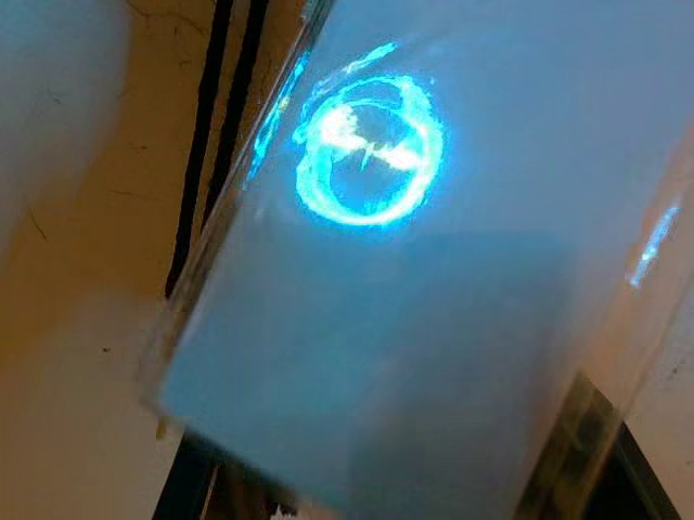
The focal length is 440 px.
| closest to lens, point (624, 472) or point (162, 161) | point (624, 472) |
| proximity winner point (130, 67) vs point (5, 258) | point (130, 67) |
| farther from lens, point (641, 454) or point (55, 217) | point (55, 217) |
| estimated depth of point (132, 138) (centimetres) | 12.5 |
